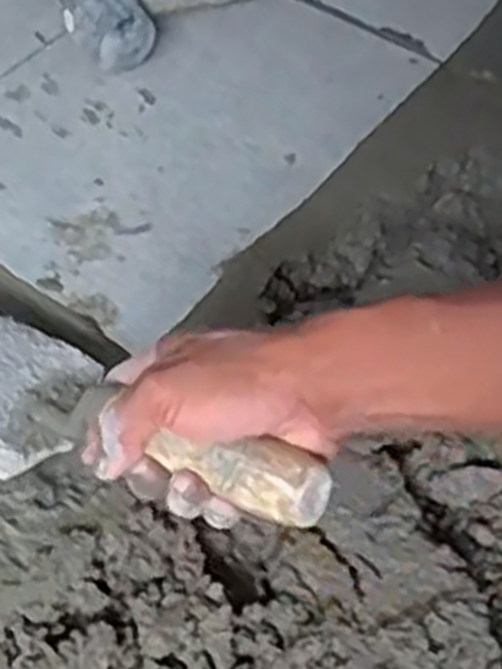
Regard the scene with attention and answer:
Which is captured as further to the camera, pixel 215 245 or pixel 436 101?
pixel 436 101

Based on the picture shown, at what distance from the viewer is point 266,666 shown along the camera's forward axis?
60.2 cm

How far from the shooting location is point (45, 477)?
597mm

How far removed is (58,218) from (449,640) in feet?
1.205

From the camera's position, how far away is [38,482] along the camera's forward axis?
594 mm

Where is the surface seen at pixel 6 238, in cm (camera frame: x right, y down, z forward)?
(-16.8, -6.6, 69.2)

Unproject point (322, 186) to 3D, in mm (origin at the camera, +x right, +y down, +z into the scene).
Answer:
(51, -107, 742)

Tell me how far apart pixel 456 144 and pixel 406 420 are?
39.6 cm

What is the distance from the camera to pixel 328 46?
0.866 metres

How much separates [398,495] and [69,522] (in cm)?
20.4

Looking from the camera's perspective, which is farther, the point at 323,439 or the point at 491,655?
the point at 491,655

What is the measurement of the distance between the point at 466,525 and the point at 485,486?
0.030 metres

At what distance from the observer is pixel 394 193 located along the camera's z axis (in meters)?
0.762

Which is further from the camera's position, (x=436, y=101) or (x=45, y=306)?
(x=436, y=101)

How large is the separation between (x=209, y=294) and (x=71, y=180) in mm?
142

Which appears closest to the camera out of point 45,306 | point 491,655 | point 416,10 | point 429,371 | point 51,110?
point 429,371

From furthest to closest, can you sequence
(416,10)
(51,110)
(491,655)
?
(416,10), (51,110), (491,655)

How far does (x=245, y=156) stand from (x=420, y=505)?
0.928 ft

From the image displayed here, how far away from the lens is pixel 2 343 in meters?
0.601

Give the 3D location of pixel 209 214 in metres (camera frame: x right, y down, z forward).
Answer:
(-0.029, -0.086, 0.727)

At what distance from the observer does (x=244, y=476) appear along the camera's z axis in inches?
18.46

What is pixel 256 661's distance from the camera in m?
0.604

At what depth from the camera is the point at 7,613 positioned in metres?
0.558
